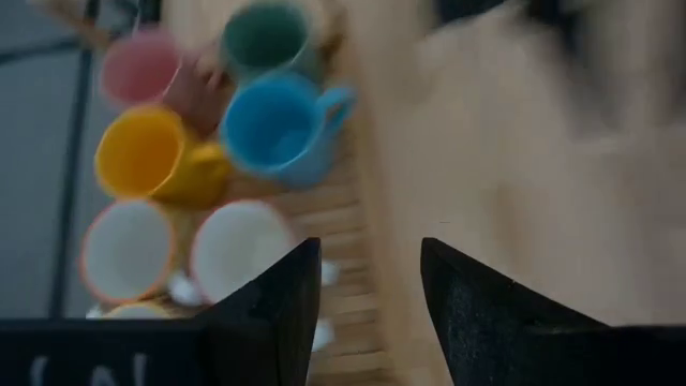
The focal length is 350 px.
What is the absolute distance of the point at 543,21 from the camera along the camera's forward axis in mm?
375

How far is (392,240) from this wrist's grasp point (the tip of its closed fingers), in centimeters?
24.7

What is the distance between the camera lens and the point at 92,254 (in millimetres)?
282

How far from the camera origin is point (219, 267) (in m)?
0.268

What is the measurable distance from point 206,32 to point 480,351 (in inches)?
19.65

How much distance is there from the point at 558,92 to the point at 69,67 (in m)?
1.904

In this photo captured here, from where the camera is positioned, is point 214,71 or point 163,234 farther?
point 214,71

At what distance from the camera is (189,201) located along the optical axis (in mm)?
347

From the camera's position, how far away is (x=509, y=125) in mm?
357

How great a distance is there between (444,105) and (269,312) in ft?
1.167

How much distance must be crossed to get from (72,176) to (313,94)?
1.509 meters

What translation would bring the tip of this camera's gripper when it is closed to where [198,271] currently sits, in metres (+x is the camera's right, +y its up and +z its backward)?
(-0.125, -0.039, -0.161)

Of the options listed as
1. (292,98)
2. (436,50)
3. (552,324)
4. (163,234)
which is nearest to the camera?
(552,324)

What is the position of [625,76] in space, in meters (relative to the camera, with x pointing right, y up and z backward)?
(0.283, 0.122, -0.347)

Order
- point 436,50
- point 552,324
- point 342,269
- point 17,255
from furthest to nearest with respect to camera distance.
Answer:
point 17,255 → point 436,50 → point 342,269 → point 552,324

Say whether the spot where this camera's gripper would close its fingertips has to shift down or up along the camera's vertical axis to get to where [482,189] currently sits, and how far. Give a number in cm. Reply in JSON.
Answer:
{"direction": "up", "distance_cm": 2.7}

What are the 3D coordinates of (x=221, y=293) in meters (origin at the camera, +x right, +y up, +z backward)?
(-0.095, -0.073, -0.264)

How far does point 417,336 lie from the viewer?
1.077 ft

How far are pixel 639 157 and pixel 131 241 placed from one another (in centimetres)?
47.1

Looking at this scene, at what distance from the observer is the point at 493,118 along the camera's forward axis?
0.362 meters

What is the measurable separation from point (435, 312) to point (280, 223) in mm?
185

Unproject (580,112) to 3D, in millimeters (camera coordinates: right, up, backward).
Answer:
(237, 86, -347)

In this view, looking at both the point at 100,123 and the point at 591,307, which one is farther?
the point at 100,123

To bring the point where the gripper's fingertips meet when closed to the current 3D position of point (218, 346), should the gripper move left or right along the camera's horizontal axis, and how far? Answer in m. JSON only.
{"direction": "left", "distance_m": 0.023}

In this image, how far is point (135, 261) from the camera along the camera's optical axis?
11.40 inches

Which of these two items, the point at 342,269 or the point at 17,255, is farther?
the point at 17,255

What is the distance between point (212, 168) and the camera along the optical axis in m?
0.345
